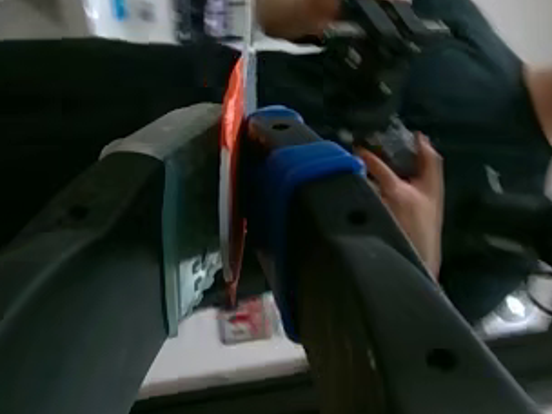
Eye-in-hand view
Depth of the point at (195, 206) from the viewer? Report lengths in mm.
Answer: 111
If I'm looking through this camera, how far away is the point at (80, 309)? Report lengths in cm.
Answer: 8.1
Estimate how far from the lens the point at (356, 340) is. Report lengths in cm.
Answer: 7.5
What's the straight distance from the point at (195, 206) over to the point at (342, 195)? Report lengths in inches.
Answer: 1.0
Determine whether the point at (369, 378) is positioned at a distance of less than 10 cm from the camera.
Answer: Yes.
